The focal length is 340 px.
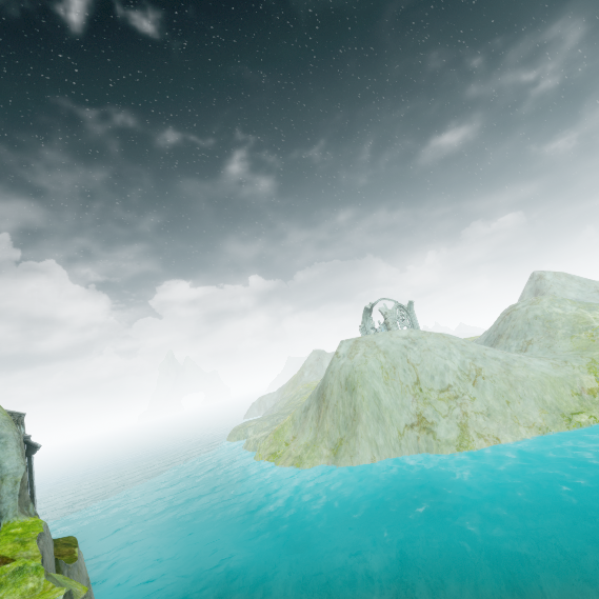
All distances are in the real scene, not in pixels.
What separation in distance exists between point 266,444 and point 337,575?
1712 cm

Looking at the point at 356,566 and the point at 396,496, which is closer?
the point at 356,566

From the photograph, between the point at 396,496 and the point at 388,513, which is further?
the point at 396,496

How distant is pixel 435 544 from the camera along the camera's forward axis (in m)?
17.1

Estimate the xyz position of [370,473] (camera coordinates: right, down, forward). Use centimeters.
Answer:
(474, 1185, 2315)

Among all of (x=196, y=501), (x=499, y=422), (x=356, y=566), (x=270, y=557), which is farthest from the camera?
(x=196, y=501)

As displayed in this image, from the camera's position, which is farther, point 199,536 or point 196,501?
point 196,501

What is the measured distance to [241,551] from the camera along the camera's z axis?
20.8m

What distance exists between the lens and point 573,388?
71.4 feet

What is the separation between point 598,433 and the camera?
19416 mm

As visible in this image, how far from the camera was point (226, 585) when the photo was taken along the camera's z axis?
19.6 metres

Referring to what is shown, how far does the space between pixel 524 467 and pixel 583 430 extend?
4.40 meters

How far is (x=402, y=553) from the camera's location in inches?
685

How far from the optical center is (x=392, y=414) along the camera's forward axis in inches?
961

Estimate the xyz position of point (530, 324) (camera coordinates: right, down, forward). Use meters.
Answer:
(19.48, 2.22, 29.33)

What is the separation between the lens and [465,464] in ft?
66.0

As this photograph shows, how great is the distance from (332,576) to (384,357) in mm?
14323

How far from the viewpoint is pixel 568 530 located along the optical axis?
15633 mm

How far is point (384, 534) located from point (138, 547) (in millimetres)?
18952

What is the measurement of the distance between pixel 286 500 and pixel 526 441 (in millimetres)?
15922

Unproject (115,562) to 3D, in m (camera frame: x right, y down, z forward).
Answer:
(-13.05, 18.66, 23.47)

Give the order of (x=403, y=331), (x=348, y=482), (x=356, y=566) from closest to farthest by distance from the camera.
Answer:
(x=356, y=566) → (x=348, y=482) → (x=403, y=331)

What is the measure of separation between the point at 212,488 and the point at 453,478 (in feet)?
86.5
